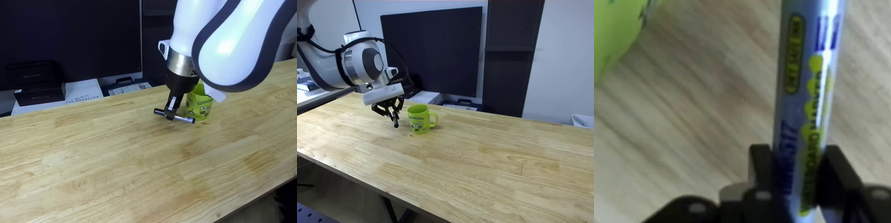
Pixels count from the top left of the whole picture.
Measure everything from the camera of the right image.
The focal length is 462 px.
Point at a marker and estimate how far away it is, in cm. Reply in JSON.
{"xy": [810, 76], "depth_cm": 14.0}
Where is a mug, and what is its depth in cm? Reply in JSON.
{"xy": [594, 12], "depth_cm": 10.5}
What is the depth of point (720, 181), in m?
0.225
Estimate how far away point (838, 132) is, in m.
0.204
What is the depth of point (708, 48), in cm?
19.4
